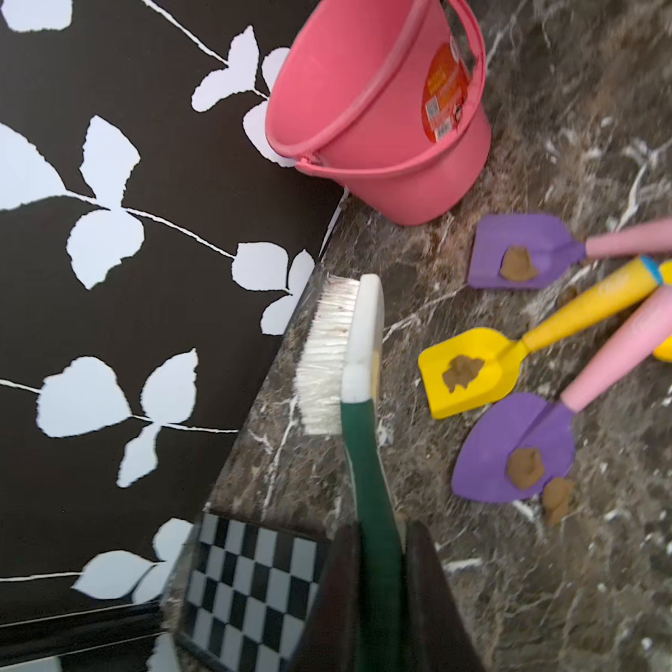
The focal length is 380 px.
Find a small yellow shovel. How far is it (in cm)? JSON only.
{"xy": [470, 367], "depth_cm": 34.1}
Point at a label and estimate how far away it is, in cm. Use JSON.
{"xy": [448, 75], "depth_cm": 33.6}
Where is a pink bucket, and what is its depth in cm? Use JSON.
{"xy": [377, 117], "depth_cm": 31.4}
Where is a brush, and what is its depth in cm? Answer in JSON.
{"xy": [325, 381], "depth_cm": 12.8}
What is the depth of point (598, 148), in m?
0.345
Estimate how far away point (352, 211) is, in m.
0.564
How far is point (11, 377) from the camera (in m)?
0.412
